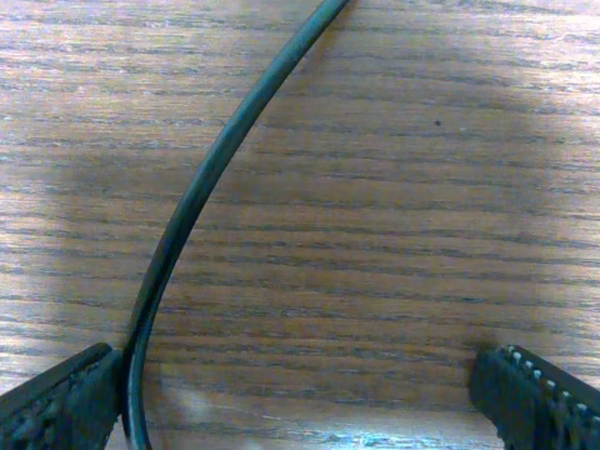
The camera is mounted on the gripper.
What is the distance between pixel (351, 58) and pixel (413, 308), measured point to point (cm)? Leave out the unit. 6.2
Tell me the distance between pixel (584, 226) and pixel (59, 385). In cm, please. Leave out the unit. 12.0
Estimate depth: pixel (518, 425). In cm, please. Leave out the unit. 8.7
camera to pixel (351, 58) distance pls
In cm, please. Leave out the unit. 9.8
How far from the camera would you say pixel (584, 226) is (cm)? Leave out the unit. 9.6
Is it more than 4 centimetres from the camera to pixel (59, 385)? yes
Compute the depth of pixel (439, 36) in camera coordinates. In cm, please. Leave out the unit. 9.8
